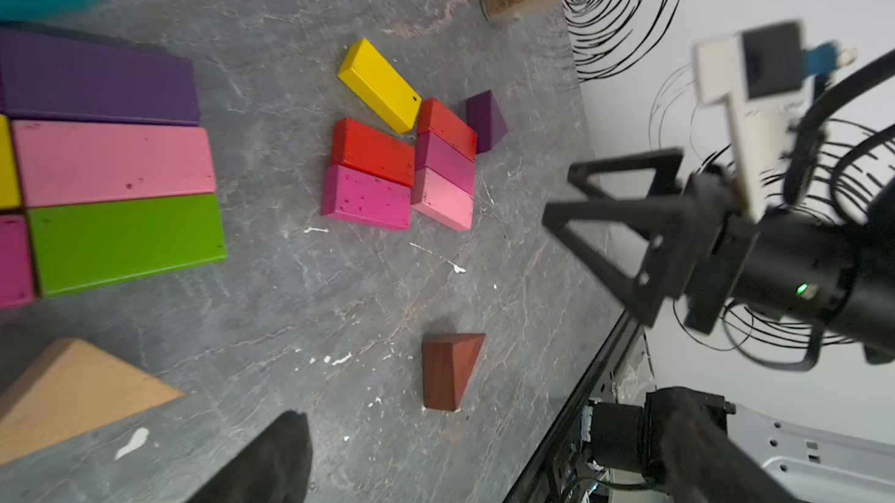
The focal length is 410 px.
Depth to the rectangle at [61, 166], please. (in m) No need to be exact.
0.15
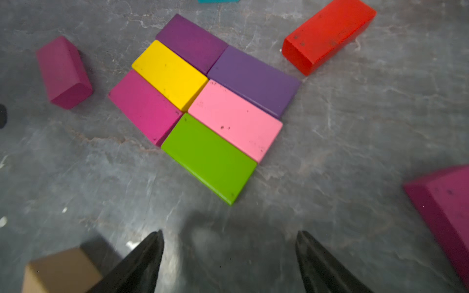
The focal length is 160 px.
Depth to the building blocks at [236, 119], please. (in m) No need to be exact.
0.11
